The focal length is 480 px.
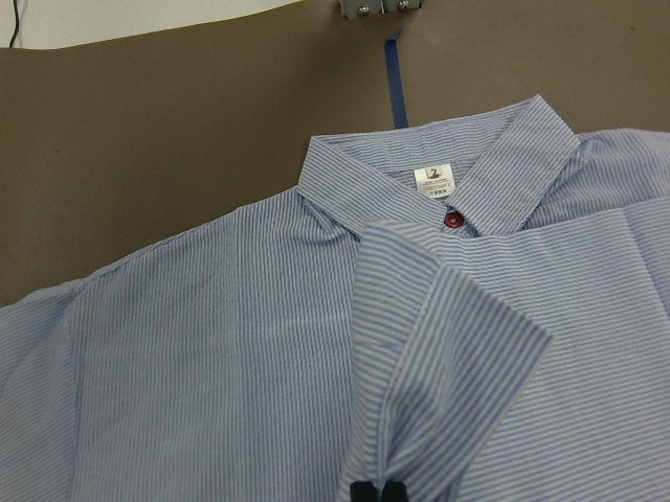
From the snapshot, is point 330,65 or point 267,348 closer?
point 267,348

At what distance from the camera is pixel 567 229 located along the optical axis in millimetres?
311

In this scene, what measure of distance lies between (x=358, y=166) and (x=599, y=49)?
209mm

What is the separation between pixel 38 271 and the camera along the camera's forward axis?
1.150 feet

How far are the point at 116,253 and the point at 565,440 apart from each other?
31.1 centimetres

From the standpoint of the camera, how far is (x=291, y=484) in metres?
0.270

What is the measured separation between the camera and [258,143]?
0.372 metres

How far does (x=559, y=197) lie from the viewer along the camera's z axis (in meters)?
0.321

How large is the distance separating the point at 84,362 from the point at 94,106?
21.9cm

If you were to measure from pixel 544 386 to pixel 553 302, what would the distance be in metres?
0.051

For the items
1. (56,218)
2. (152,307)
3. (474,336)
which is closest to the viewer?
(474,336)

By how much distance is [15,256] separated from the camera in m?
0.358

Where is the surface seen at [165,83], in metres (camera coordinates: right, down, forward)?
(-0.144, -0.140, 0.408)

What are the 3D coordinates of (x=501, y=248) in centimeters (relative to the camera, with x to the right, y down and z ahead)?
(10.5, -0.1, 30.8)

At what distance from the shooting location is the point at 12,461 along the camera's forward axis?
297 millimetres

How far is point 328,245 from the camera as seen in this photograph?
32.9 cm

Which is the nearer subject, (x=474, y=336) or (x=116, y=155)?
(x=474, y=336)

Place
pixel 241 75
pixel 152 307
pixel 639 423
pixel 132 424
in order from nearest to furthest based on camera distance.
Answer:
pixel 639 423 < pixel 132 424 < pixel 152 307 < pixel 241 75

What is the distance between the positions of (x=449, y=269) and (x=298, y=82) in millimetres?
264

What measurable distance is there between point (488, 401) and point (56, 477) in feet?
0.877

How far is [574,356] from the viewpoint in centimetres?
27.9

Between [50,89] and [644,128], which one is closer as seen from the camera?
[644,128]

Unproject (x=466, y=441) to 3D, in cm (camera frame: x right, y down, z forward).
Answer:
(4.3, 6.4, 16.1)
